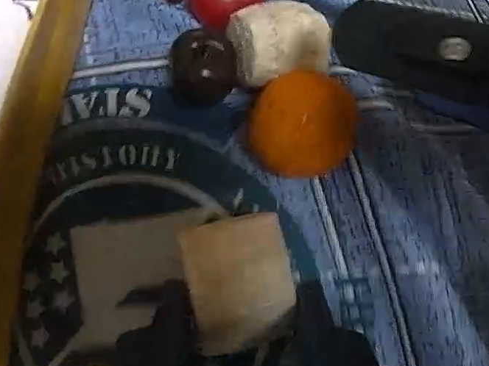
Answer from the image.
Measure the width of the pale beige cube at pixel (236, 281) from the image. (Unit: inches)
1.0
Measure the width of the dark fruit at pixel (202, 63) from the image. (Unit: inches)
0.9
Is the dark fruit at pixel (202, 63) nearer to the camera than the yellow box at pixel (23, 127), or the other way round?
yellow box
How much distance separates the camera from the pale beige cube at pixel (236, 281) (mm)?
106
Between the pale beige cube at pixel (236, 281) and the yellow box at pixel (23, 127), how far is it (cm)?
7.2
